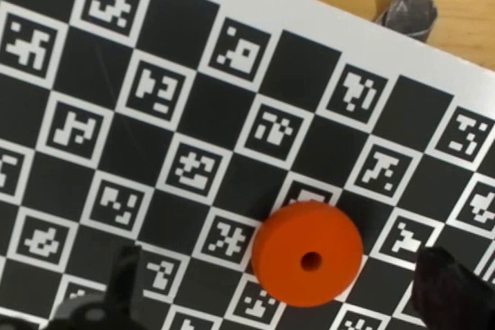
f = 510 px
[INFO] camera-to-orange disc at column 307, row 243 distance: 17 cm.
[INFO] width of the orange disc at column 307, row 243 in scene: 4 cm.
